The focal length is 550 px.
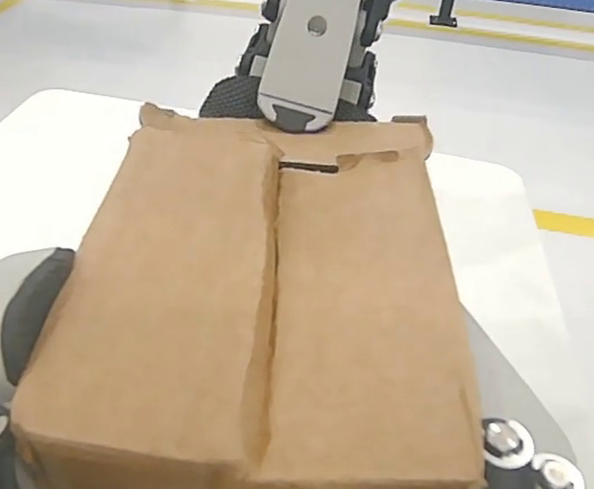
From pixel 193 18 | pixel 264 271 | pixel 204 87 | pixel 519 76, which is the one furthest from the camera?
pixel 193 18

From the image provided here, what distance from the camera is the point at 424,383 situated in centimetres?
9.4

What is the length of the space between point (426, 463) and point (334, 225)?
5.7 centimetres

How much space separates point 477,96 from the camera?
2317 mm

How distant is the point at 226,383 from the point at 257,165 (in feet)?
0.200

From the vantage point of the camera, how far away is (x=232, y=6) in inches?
116.29

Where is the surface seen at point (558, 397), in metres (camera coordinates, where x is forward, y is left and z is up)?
(0.400, -0.191, -0.112)

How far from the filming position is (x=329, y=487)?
0.080 m

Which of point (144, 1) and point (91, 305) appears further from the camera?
point (144, 1)

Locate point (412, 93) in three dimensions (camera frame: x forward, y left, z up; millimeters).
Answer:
(2309, -468, 617)

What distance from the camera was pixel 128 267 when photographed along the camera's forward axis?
0.107 m

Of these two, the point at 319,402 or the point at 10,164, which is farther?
the point at 10,164

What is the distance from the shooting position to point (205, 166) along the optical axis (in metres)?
0.132

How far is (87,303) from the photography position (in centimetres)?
9.9

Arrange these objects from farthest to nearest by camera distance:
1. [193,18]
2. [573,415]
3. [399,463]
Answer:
[193,18]
[573,415]
[399,463]

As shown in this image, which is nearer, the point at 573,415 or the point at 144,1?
the point at 573,415

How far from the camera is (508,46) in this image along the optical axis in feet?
9.091

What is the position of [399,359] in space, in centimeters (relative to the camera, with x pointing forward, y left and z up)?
(9.7, -1.8, -2.1)

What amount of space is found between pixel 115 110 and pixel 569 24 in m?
3.089

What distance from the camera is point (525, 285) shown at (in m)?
0.496

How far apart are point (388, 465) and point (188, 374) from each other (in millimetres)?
35

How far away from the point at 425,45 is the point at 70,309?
2872mm

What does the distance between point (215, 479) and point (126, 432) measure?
1.6 centimetres
